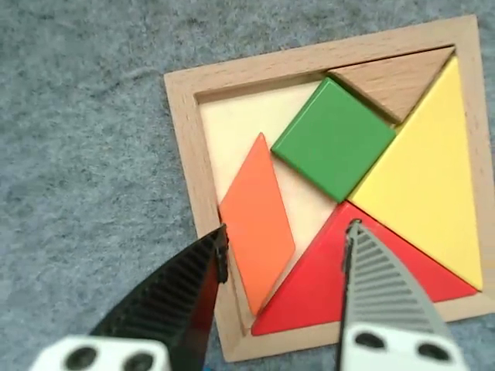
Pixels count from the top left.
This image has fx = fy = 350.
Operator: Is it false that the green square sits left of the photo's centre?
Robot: yes
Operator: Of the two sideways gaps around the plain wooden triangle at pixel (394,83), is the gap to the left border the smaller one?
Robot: no
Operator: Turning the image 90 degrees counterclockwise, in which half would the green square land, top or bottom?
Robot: top
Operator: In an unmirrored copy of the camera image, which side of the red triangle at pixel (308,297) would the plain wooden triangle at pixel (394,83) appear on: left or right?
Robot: right
